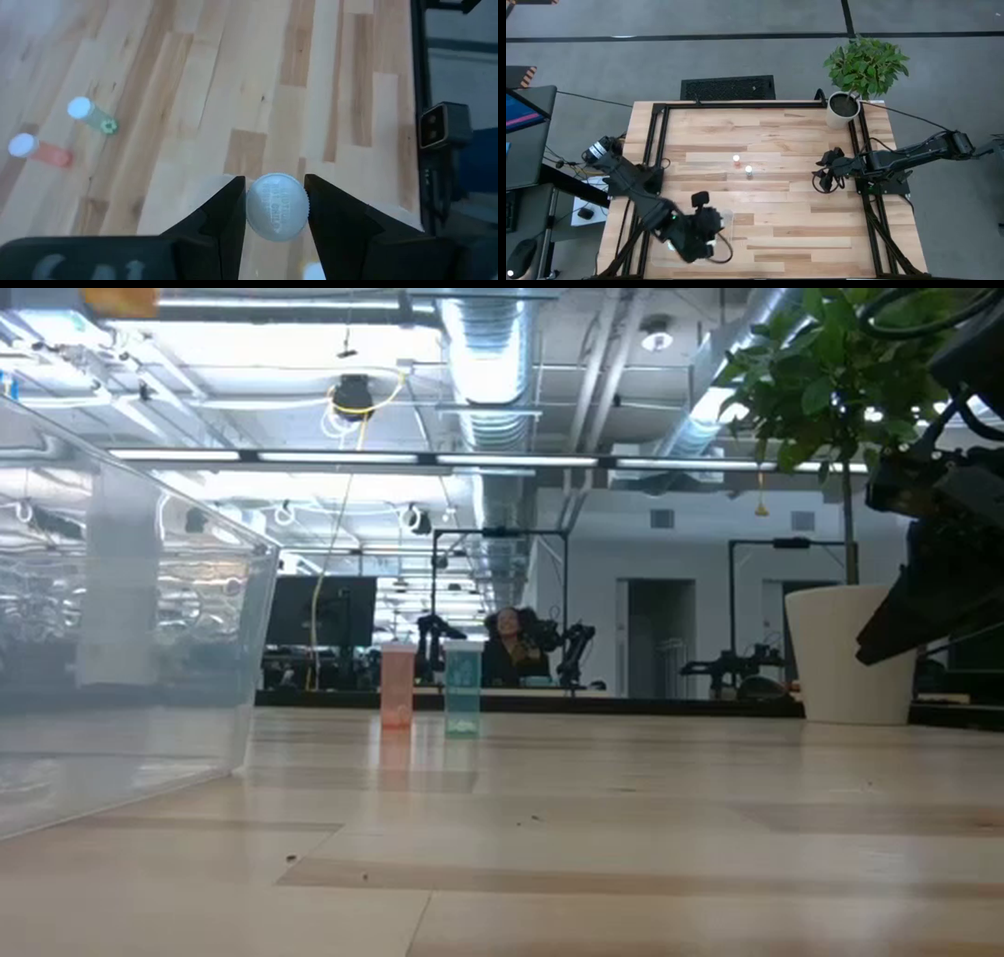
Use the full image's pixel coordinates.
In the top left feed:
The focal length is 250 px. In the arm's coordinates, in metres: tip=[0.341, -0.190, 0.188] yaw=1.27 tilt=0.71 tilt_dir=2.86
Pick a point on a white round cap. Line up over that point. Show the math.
White round cap: pixel (277, 206)
Spot straight below the gripper: (274, 186)
Offset right in the image ≈ 0.000 m
Offset up in the image ≈ -0.010 m
Image right, in the arm's axes = (cos(yaw), sin(yaw)) = (cos(1.27), sin(1.27)) = (0.296, 0.955)
Image up, in the arm's axes = (-sin(yaw), cos(yaw)) = (-0.955, 0.296)
Move = offset right · image right + offset up · image up = 0.000 · (0.296, 0.955) + (-0.010) · (-0.955, 0.296) = (0.010, -0.003) m
New position = tip + move = (0.341, -0.190) + (0.010, -0.003) = (0.351, -0.193) m
Distance to move = √(0.010² + (-0.003)²) = 0.010 m
Lined up already (within 0.02 m)? 0.010 < 0.02, so yes
